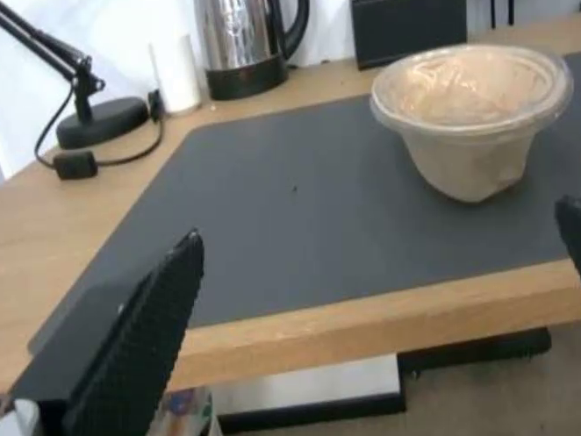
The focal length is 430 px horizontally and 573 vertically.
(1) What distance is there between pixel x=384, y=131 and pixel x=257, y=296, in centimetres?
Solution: It comes to 24.8 centimetres.
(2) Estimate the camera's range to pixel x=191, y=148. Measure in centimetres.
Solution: Somewhere near 55.7 centimetres.
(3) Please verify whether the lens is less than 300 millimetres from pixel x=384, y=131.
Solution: No
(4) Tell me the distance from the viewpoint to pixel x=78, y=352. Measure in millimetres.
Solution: 82 millimetres from the camera.
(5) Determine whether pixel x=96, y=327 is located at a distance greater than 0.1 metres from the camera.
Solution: No
